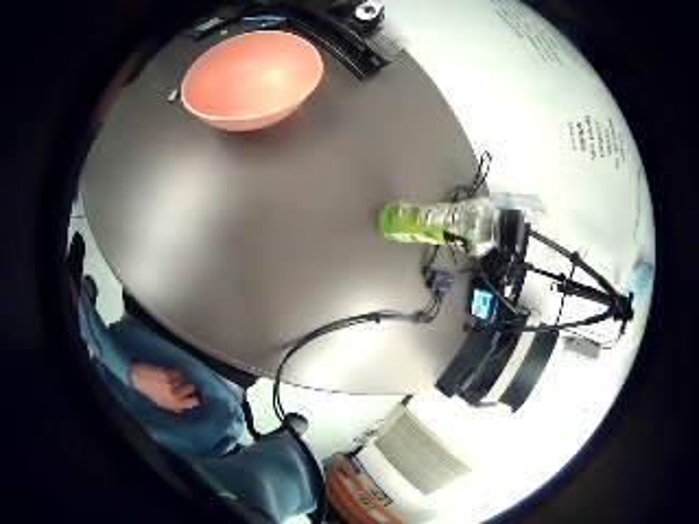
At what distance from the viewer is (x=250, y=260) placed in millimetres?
199

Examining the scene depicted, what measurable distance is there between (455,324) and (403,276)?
346 millimetres

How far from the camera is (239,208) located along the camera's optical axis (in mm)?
184

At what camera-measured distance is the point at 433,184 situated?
327 mm

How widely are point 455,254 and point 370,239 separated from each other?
0.279 metres

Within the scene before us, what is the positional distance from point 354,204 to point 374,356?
1.044 ft

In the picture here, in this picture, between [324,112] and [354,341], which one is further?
[354,341]

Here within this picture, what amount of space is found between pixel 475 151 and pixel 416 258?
1.385 feet

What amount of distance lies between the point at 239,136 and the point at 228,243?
0.149 meters

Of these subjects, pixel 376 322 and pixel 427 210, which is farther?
pixel 376 322

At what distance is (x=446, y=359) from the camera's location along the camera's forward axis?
0.506 meters

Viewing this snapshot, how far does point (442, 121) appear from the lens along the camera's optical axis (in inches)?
12.28

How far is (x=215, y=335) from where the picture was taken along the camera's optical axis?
17.9 centimetres

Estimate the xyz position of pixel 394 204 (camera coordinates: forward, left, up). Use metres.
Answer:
(0.267, -0.066, 0.081)

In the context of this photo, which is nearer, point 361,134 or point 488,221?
point 488,221

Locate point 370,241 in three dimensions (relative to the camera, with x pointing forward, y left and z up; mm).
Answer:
(279, -26, 19)

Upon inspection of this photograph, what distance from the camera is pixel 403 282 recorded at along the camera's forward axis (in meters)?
0.328

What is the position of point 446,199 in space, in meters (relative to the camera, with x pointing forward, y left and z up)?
(0.353, -0.220, 0.127)

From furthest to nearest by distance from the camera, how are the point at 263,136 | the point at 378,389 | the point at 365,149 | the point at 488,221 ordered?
the point at 378,389 → the point at 365,149 → the point at 263,136 → the point at 488,221

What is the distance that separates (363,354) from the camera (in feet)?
1.015

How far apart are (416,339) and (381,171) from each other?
1.317 ft

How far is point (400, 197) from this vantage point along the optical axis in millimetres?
294

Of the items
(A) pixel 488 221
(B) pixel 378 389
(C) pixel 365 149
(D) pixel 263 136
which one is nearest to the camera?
(A) pixel 488 221
